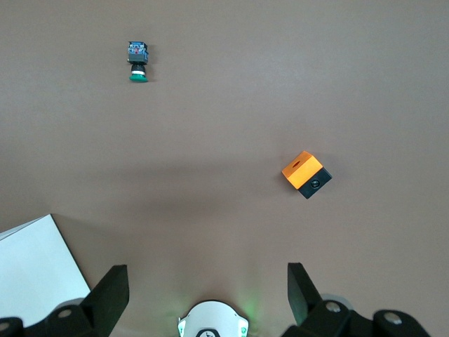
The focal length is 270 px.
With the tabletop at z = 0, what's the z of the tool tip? 0.487 m.
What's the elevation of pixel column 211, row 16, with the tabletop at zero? 0.000 m.
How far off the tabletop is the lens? 0.633 m.
